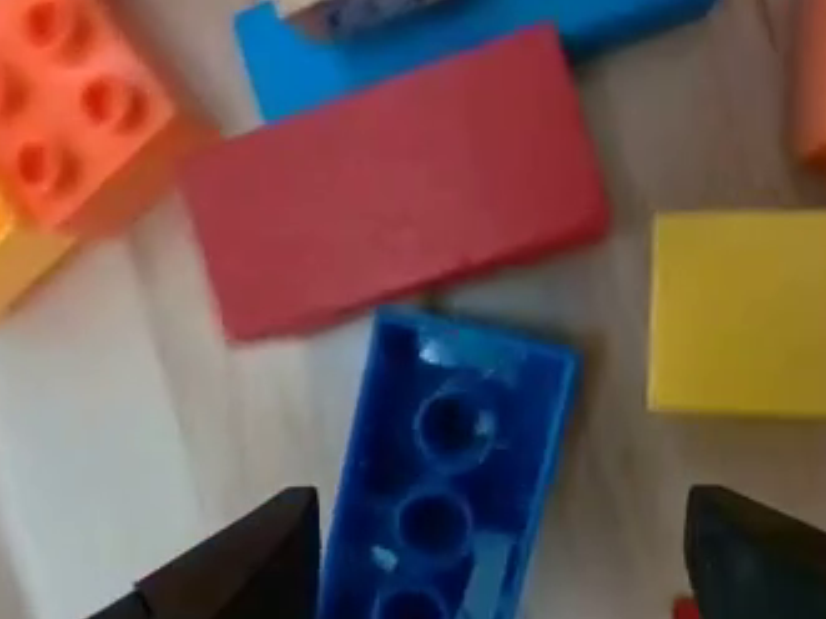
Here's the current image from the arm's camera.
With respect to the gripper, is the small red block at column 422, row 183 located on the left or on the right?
left
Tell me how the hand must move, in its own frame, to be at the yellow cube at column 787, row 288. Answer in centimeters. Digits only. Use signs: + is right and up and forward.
(4.2, 2.9, 1.8)
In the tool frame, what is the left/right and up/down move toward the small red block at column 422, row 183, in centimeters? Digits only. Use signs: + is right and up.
(-1.1, 4.3)
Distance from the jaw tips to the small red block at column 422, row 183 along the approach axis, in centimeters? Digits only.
2.1
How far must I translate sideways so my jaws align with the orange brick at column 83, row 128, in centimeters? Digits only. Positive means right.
-6.7
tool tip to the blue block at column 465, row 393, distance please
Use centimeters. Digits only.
2.4
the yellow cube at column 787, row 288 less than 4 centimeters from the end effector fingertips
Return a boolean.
False
